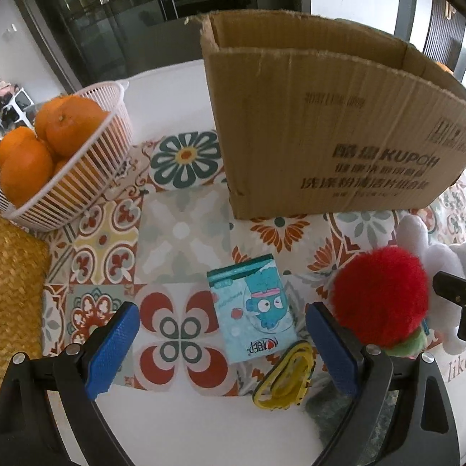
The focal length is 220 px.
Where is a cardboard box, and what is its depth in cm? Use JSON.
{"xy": [333, 115], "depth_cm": 8.7}
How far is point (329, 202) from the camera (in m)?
0.171
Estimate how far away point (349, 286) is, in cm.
12.7
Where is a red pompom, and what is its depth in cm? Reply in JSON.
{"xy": [379, 296], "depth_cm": 10.5}
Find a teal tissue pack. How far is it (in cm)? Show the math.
Pixel: (250, 300)
Edge pixels: (217, 317), (287, 300)
Apparent size = √((287 − 217)² + (317 − 300)²) = 72 px
True size ≈ 5.1 cm
Depth = focal length × true size ÷ apparent size = 220 × 5.1 ÷ 72 = 15.6 cm
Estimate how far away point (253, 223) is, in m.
0.200
